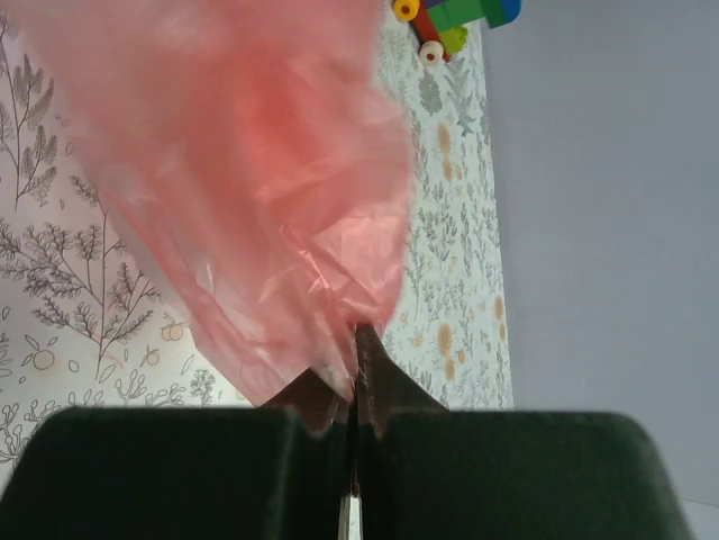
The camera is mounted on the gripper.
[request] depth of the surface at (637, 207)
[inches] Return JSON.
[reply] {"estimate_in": 25.1}
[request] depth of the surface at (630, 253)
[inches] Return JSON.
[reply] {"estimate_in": 25.5}
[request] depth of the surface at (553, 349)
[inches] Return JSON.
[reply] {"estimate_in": 28.7}
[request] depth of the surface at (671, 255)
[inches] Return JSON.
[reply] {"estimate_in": 24.4}
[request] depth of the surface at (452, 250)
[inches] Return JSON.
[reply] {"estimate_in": 23.0}
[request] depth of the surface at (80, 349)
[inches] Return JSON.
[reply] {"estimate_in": 8.9}
